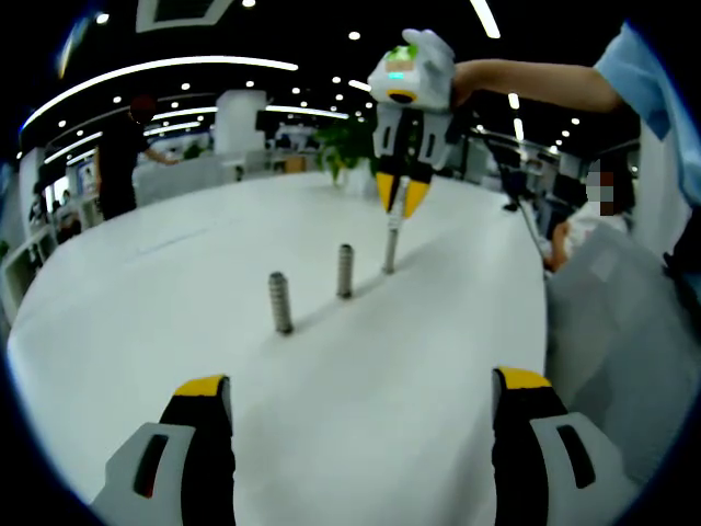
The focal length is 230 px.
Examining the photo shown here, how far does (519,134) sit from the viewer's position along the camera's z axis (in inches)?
143.28

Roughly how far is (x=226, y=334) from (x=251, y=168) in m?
3.04

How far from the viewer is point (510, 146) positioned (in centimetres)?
378.3

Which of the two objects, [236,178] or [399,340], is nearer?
[399,340]

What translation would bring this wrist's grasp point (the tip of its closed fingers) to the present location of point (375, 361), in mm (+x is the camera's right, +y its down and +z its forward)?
(11, 15, 59)

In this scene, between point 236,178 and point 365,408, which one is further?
point 236,178

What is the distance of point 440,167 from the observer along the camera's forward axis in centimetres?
21.8

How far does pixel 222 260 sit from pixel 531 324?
0.42 meters

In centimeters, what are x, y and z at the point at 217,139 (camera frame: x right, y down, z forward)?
(-289.0, -265.5, 363.5)

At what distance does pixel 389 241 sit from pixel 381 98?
16.6cm

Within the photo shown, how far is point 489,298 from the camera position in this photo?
0.848ft

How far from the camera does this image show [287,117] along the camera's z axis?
14.946ft

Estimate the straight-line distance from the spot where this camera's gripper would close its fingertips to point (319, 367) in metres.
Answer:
0.06

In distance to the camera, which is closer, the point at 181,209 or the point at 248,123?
the point at 181,209

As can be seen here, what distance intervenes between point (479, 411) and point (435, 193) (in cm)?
92.1

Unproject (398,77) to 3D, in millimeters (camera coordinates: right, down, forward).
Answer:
(34, -157, 141)

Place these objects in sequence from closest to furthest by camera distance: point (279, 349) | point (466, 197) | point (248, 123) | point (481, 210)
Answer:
1. point (279, 349)
2. point (481, 210)
3. point (466, 197)
4. point (248, 123)

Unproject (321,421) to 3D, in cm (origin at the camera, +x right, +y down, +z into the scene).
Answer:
(-2.3, 9.8, 12.5)

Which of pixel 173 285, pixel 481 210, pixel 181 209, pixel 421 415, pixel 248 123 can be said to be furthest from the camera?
pixel 248 123

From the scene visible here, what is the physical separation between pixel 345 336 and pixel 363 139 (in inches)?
23.24

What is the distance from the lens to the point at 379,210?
0.57 meters

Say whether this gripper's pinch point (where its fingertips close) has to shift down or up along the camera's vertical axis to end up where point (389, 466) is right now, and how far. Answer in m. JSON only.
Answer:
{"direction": "down", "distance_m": 0.058}

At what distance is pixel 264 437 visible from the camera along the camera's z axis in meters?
0.11

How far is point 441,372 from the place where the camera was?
16.5 centimetres

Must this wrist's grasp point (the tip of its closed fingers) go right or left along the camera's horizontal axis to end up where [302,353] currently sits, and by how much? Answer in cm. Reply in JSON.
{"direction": "left", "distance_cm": 4.7}

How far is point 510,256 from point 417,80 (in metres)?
0.38

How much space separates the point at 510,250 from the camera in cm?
41.6
